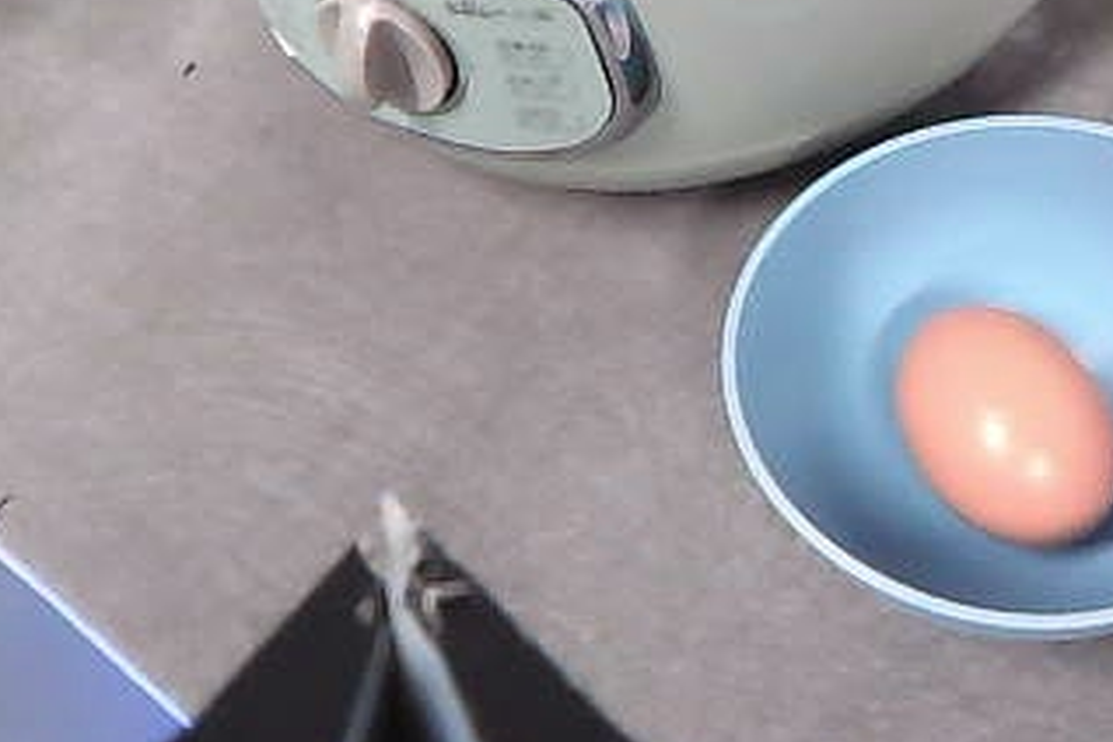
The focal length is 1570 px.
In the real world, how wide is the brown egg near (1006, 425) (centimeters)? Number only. 5.6
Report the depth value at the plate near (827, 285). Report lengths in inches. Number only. 14.7
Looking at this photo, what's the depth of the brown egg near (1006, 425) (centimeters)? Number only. 34.4
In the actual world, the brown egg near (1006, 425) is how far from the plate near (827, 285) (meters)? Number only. 0.052
